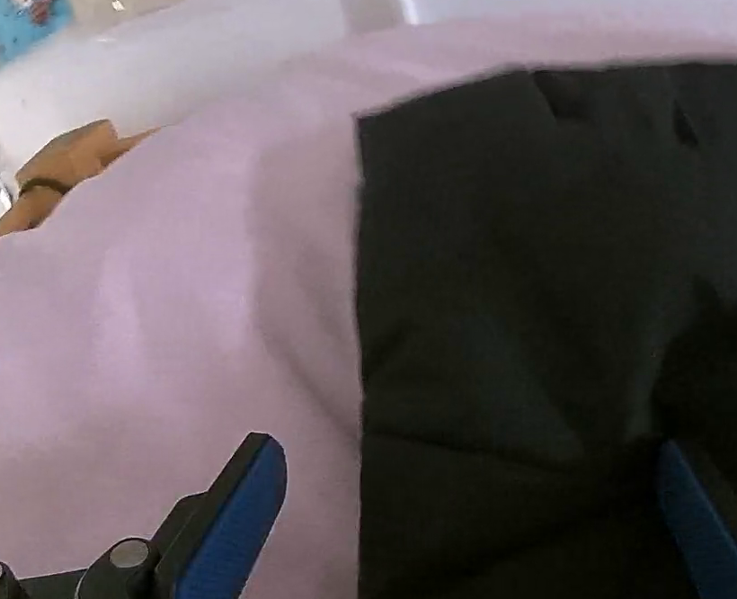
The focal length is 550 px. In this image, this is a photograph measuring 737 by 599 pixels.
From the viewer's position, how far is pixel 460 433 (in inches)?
4.28

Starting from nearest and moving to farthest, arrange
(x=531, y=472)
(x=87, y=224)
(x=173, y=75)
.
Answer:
(x=531, y=472) → (x=87, y=224) → (x=173, y=75)

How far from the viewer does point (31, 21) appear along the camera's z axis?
39.4cm

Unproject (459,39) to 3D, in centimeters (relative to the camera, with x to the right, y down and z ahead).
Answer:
(4.4, -13.7, 26.3)

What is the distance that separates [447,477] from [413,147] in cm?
10.6

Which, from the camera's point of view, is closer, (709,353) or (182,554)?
(182,554)

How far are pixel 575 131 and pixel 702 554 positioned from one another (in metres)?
0.122

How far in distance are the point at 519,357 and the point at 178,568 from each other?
80 millimetres

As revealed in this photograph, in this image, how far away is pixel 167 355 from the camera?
6.10 inches

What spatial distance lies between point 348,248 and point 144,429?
0.267 ft

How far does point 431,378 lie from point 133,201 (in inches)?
6.18

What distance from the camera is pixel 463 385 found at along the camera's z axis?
0.374 ft

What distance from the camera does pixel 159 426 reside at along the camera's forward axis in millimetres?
142

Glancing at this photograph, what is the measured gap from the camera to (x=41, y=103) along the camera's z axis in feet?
1.487

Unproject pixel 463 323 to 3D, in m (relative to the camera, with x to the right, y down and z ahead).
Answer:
(0.021, 0.005, 0.123)

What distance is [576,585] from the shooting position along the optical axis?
0.087m

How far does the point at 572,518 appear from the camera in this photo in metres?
0.096

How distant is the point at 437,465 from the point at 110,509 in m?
0.088

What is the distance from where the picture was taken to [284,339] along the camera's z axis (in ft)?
0.503

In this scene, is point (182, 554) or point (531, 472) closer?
point (182, 554)

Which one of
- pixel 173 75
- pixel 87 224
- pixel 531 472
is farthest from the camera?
pixel 173 75

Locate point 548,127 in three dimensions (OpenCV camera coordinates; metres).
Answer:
(0.053, -0.052, 0.154)

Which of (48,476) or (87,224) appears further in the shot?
(87,224)
